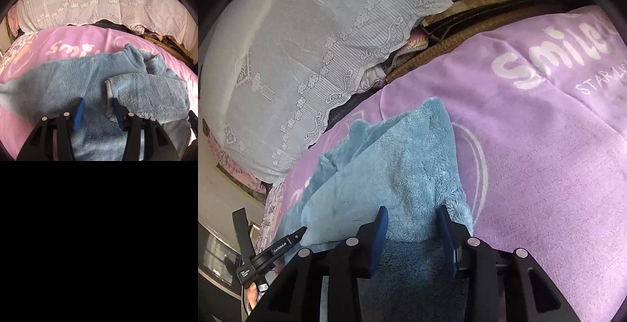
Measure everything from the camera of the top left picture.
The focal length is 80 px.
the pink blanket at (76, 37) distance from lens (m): 0.234
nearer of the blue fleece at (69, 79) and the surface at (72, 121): surface at (72, 121)
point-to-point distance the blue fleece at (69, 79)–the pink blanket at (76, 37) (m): 0.195
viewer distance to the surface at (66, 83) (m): 0.115
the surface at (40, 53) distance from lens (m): 0.181
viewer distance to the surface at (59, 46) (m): 0.196
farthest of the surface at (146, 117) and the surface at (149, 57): surface at (149, 57)
